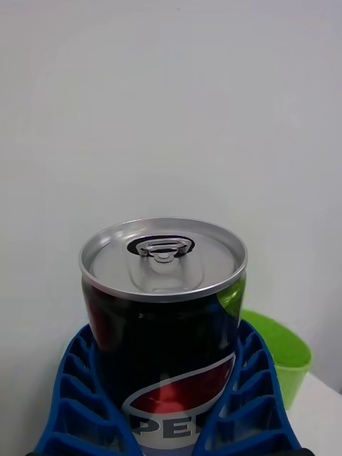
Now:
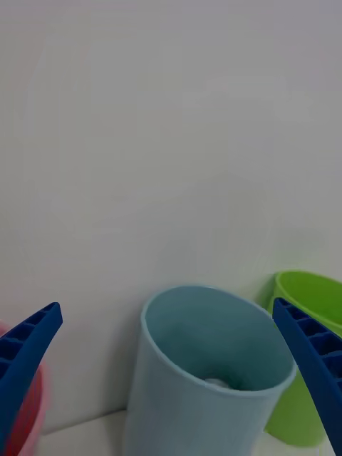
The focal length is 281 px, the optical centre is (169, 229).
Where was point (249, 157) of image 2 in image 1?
[176, 202]
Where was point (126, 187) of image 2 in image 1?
[47, 228]
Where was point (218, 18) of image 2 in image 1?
[143, 77]
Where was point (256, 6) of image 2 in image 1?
[178, 71]
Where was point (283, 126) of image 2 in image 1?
[207, 174]
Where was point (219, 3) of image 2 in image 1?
[144, 64]
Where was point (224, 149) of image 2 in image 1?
[151, 193]
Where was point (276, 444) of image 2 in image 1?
out of view
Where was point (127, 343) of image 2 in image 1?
[44, 399]
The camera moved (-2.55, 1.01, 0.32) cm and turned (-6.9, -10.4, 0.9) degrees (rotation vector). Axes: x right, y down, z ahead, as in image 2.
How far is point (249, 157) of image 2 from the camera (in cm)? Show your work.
In image 1: (176, 202)
Lens distortion: small
Without the rotation = (176, 202) rotated by (6.9, 10.4, -0.9) degrees = (228, 166)
Parallax in x = 228 - 249 = -21 px
Pixels from centre = 228 - 169 = 59 px
Depth = (focal length * move right - pixels from centre * move ahead) / parallax = (281 * (-2.55) - 59 * 0.32) / (-21) = (-716.55 - 18.88) / (-21) = -735.43 / (-21) = 35.0 cm
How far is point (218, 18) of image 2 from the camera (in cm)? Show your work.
In image 1: (143, 77)
Lens distortion: small
Without the rotation = (143, 77) rotated by (6.9, 10.4, -0.9) degrees = (191, 30)
Parallax in x = 191 - 218 = -27 px
Pixels from centre = 191 - 169 = 22 px
Depth = (focal length * move right - pixels from centre * move ahead) / parallax = (281 * (-2.55) - 22 * 0.32) / (-27) = (-716.55 - 7.04) / (-27) = -723.59 / (-27) = 26.8 cm
